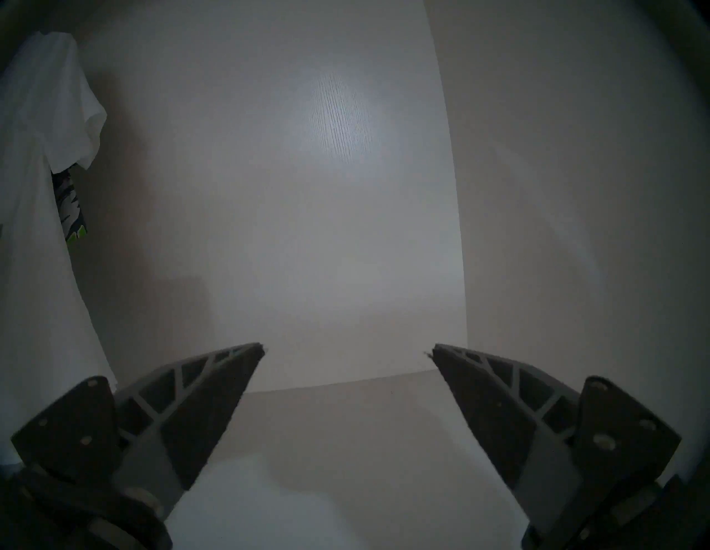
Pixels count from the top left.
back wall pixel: (326, 192)
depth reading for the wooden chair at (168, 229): not visible
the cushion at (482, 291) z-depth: cushion not found
